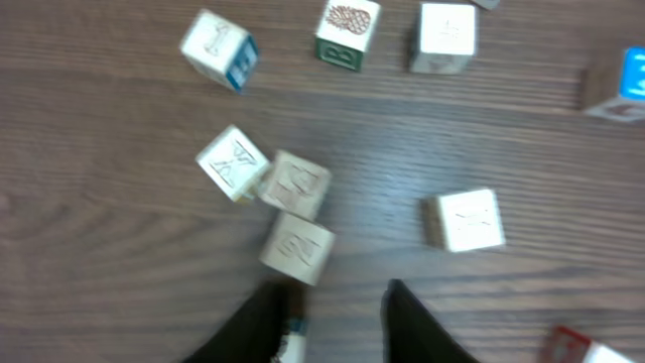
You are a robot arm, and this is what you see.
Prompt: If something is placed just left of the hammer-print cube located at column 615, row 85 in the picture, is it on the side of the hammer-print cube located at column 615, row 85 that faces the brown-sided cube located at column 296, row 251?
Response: yes

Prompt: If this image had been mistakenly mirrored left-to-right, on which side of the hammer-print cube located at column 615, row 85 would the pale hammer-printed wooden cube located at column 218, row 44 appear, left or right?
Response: right

